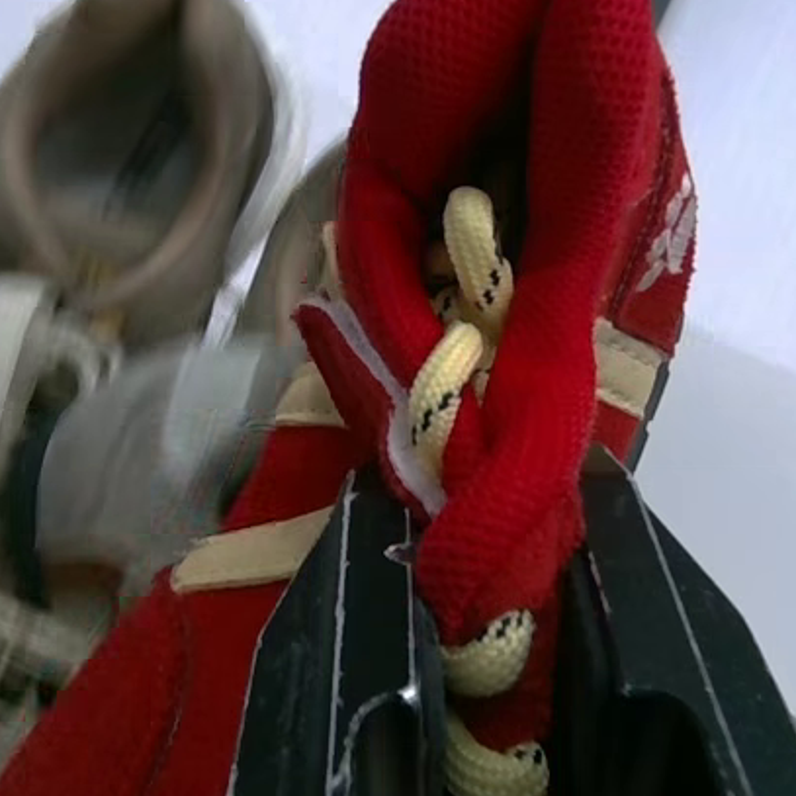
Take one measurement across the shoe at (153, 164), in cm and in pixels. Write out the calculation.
Real span ≈ 8.5 cm
Edge pixels: (1, 81), (269, 228)
Apparent span = √((269 − 1)² + (228 − 81)²) = 306 px
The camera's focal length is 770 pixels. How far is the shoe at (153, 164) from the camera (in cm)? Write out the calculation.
Depth = focal length × real span ÷ apparent span = 770 × 8.5 ÷ 306 = 21.4 cm
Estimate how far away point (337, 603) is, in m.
0.062
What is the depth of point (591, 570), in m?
0.064
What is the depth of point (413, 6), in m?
0.075
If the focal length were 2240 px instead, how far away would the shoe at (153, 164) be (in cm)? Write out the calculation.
Depth = focal length × real span ÷ apparent span = 2240 × 8.5 ÷ 306 = 62.2 cm
